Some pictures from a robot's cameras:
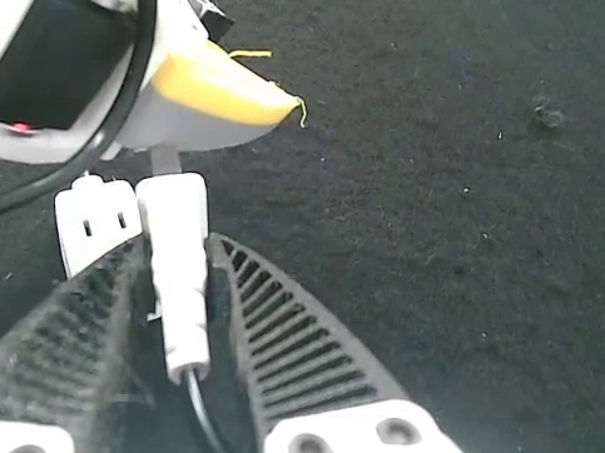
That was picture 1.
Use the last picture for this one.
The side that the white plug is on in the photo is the left.
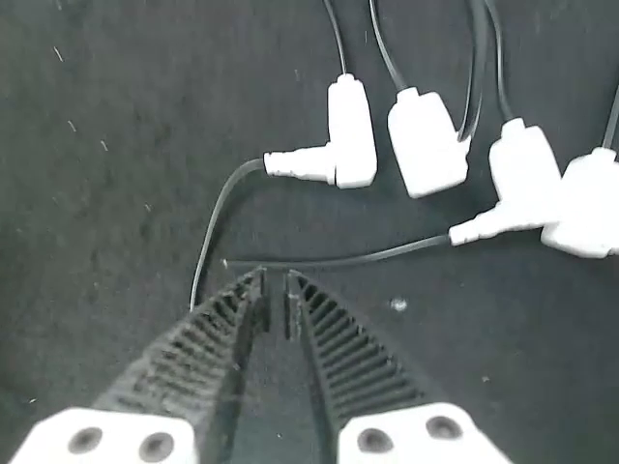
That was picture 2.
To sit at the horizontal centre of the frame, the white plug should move left.
